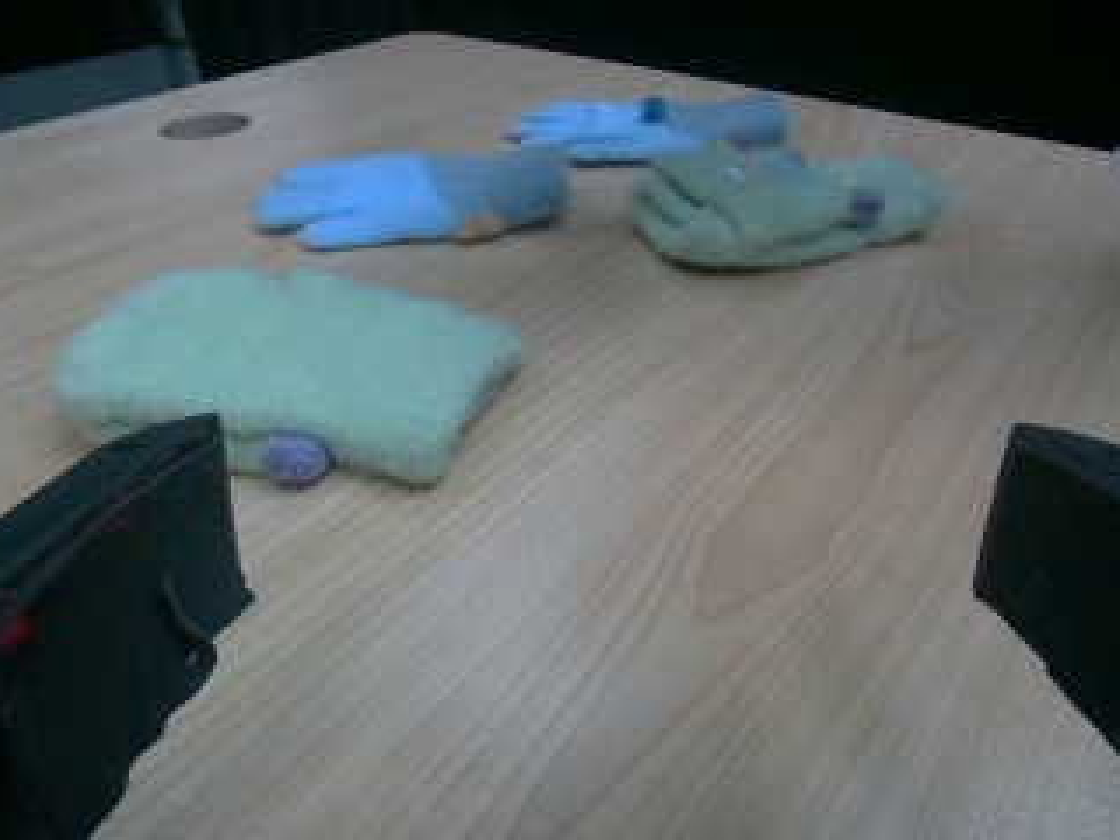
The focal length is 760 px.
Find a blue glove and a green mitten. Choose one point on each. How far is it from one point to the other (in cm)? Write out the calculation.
Blue glove: pixel (407, 194), depth ≈ 31.3 cm
Green mitten: pixel (292, 369), depth ≈ 19.9 cm
Gap in the image plane ≈ 8.1 cm
Depth gap = 31.3 − 19.9 = 11.4 cm
Distance = √(gap in the image plane² + depth gap²) = √(8.1² + 11.4²) = 14.0 cm
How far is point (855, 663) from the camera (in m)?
0.15
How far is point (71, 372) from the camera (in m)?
0.19
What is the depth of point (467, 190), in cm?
30.8
